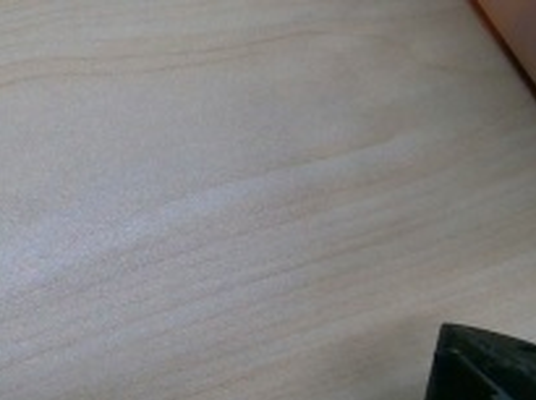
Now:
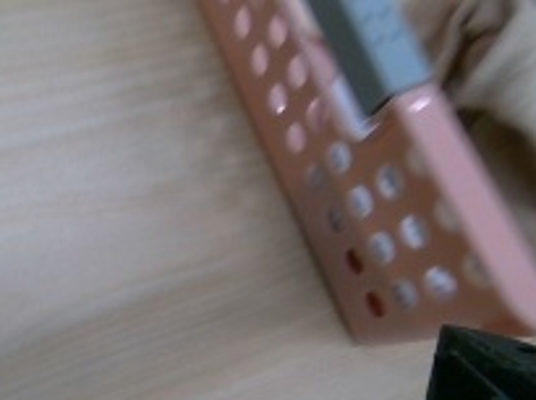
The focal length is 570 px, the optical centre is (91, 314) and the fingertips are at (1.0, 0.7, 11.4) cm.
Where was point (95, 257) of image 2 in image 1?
[160, 138]
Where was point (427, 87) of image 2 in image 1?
out of view
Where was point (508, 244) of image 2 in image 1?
out of view
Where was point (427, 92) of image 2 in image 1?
out of view
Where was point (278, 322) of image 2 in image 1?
[508, 247]
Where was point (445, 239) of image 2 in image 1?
out of view
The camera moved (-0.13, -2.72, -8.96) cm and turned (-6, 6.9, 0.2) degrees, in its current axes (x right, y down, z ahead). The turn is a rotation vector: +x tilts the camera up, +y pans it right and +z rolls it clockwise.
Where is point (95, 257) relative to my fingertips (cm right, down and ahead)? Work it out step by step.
Match in image 1: (160, 138)
Lens distortion: small
With the camera's turn undone = (160, 138) rotated by (6, -6.9, -0.2) degrees = (92, 72)
Disparity in y = 72 - 257 = -185 px
Pixels from centre = 72 - 314 = -242 px
Depth = (focal length × move down - pixels from centre × move ahead) / disparity = (570 × (-2.72) - (-242) × (-8.96)) / (-185) = (-1550.4 - 2168.32) / (-185) = -3718.72 / (-185) = 20.1 cm
Right of the camera = (x - centre x) × depth / focal length = (95 - 91) × 20.1 / 570 = 0.1 cm
Down from the camera = (y - centre y) × depth / focal length = (257 - 314) × 20.1 / 570 = -2.0 cm
Offset = (right, down, depth) - fingertips = (0.1, -2.0, 20.1) - (1.0, 0.7, 11.4) = (-0.9, -2.7, 8.7) cm
Would closing now pinch that exact spot? no
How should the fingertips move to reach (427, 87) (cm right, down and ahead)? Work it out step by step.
Match in image 1: out of view, so can't triangulate
Depth ≈ 12.6 cm
Right of the camera = (x - centre x) × depth / focal length = (427 - 91) × 12.6 / 570 = 7.4 cm
Down from the camera = (y - centre y) × depth / focal length = (87 - 314) × 12.6 / 570 = -5.0 cm
Offset = (right, down, depth) - fingertips = (7.4, -5.0, 12.6) - (1.0, 0.7, 11.4) = (6.4, -5.7, 1.2) cm
Would closing now pinch that exact spot? no
